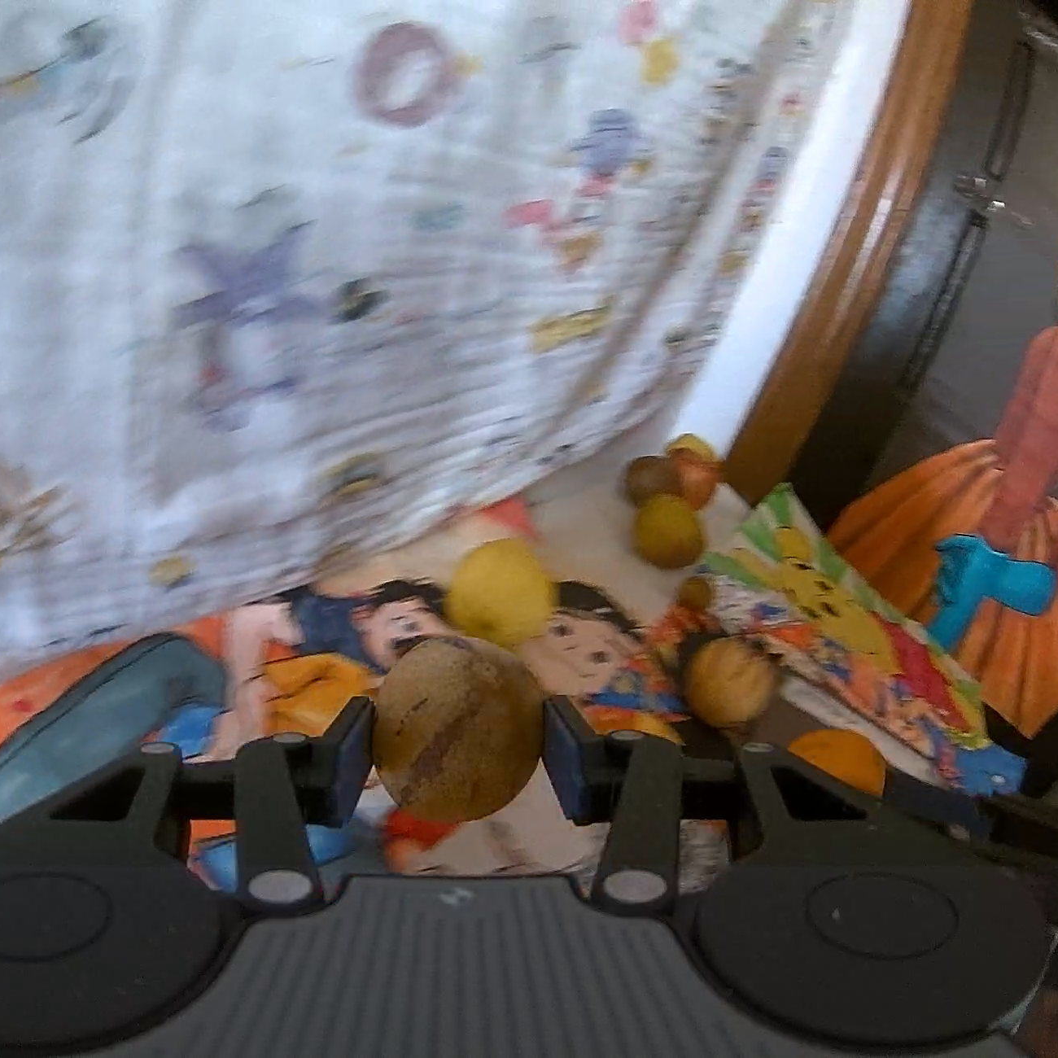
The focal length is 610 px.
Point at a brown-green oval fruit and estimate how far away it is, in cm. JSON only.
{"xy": [459, 706], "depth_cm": 12.9}
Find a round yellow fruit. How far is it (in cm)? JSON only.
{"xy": [500, 601], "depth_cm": 28.1}
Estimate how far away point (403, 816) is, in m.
0.213
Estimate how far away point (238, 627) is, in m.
0.251
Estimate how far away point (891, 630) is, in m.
0.544
